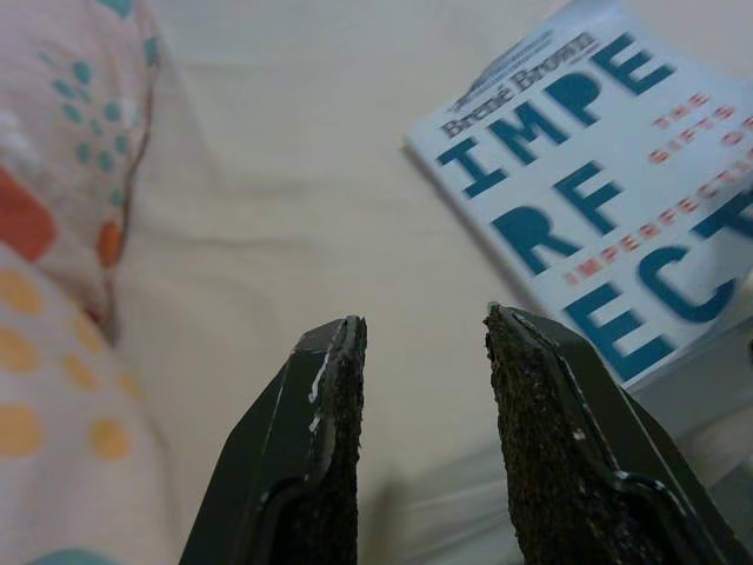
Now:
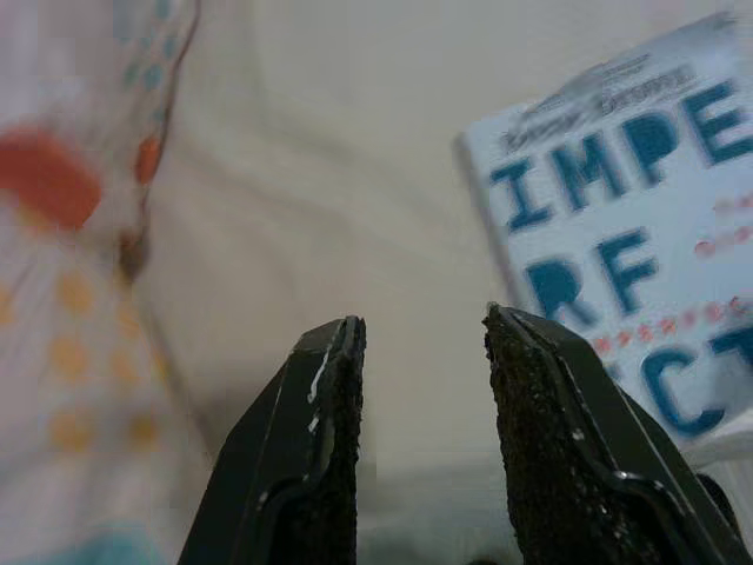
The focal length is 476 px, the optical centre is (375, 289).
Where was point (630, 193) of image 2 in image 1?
[571, 138]
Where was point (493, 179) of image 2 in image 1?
[444, 162]
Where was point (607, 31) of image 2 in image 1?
[506, 35]
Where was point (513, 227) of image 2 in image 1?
[473, 194]
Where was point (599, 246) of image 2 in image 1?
[556, 185]
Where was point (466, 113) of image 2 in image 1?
[403, 123]
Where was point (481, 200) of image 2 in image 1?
[436, 183]
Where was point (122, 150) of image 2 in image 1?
[81, 210]
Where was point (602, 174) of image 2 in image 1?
[541, 131]
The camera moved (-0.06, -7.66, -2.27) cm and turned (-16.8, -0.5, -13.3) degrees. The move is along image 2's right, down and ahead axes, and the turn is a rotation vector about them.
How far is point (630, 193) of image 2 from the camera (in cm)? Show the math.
Same point in image 1: (571, 138)
Lens distortion: small
With the camera's turn undone = (571, 138) rotated by (16.8, 0.5, 13.3) degrees = (654, 25)
Disparity in y = 25 - 193 = -168 px
Pixels from centre = 25 - 289 = -264 px
Depth = (focal length * move down - pixels from centre * move ahead) / disparity = (476 * (-7.66) - (-264) * (-2.27)) / (-168) = (-3646.16 - 599.28) / (-168) = -4245.44 / (-168) = 25.3 cm
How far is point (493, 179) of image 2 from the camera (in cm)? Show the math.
Same point in image 1: (444, 162)
Lens distortion: small
With the camera's turn undone = (444, 162) rotated by (16.8, 0.5, 13.3) degrees = (506, 20)
Disparity in y = 20 - 179 = -159 px
Pixels from centre = 20 - 289 = -269 px
Depth = (focal length * move down - pixels from centre * move ahead) / disparity = (476 * (-7.66) - (-269) * (-2.27)) / (-159) = (-3646.16 - 610.63) / (-159) = -4256.79 / (-159) = 26.8 cm
